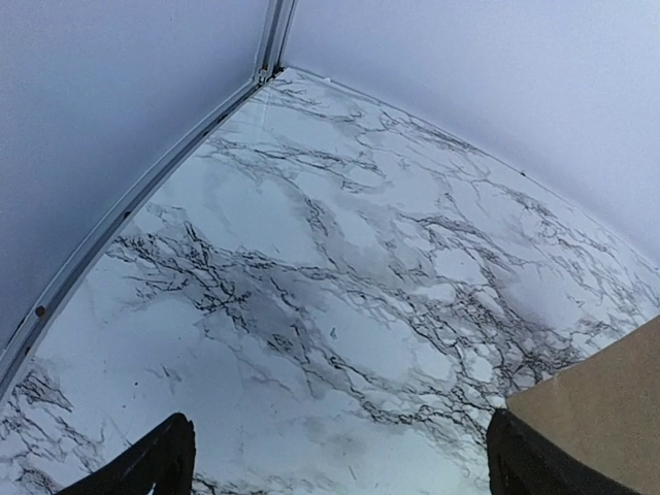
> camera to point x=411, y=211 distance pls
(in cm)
32.8 cm
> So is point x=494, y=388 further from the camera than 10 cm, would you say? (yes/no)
yes
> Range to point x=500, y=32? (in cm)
36.6 cm
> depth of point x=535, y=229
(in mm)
389 mm
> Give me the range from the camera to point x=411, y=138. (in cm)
41.8 cm
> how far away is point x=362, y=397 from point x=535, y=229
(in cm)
32.0 cm
